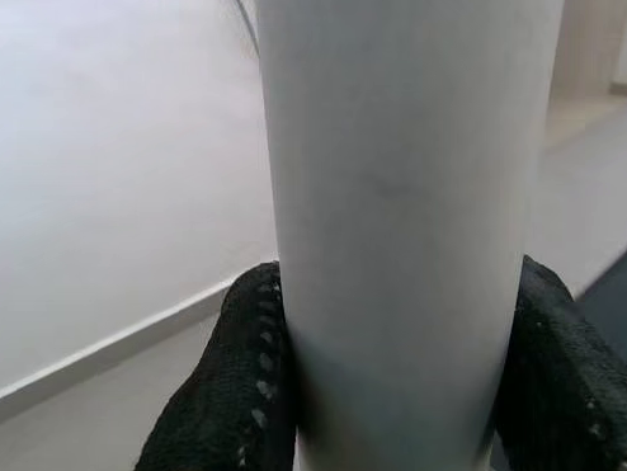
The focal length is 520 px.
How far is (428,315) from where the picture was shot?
0.061 metres

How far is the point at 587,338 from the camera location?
0.064 metres

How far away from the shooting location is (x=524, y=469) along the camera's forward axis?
0.066 m

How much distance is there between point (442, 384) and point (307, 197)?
3.0 cm

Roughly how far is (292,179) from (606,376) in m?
0.044

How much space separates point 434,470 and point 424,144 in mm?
48

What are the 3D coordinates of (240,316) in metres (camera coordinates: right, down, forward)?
(-0.010, 0.012, 0.075)

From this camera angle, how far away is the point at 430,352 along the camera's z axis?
6.3 cm

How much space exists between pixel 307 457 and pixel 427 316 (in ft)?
0.120

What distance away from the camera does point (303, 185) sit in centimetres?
6.1

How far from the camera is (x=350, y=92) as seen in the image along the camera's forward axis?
0.055m

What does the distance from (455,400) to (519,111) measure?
3.8 centimetres

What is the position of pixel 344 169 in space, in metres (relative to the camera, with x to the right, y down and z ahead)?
(0.004, -0.007, 0.057)

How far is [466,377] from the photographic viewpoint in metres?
0.066

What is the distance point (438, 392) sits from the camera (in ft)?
0.216

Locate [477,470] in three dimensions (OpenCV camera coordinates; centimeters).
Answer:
(2.6, 3.7, 7.9)

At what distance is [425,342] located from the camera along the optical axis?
2.44 inches
